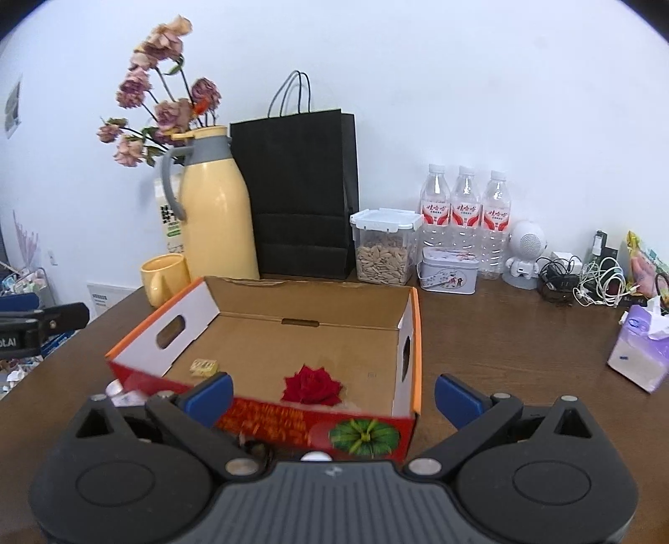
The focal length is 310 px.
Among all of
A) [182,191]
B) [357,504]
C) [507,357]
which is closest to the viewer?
[357,504]

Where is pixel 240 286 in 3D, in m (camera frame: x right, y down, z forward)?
(-0.147, -0.024, 0.469)

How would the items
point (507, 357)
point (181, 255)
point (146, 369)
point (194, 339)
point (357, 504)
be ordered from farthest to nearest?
point (181, 255), point (194, 339), point (507, 357), point (146, 369), point (357, 504)

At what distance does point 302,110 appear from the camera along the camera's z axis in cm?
58.9

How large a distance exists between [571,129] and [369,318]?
1.956 feet

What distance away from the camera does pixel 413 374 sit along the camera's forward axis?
0.26 m

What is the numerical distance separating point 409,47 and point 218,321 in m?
0.65

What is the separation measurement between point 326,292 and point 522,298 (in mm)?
385

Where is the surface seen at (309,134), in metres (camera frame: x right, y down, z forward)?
(-0.046, -0.307, 0.509)

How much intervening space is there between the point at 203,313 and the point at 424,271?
1.269 ft

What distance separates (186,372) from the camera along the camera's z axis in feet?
1.21

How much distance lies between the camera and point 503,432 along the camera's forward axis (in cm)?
7.1

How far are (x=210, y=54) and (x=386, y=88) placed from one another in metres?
0.46

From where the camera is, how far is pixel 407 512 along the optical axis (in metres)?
0.04

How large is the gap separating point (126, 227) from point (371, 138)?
0.86 metres

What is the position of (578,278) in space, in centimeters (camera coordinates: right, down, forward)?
(51.5, -5.1, 50.7)

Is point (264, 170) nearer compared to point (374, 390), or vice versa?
point (374, 390)

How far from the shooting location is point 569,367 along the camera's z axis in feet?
1.11

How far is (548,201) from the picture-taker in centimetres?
52.9

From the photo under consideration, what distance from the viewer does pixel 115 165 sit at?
2.578ft

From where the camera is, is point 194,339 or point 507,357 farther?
point 194,339

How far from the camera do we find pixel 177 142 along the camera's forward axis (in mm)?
499

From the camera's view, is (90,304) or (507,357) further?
(90,304)
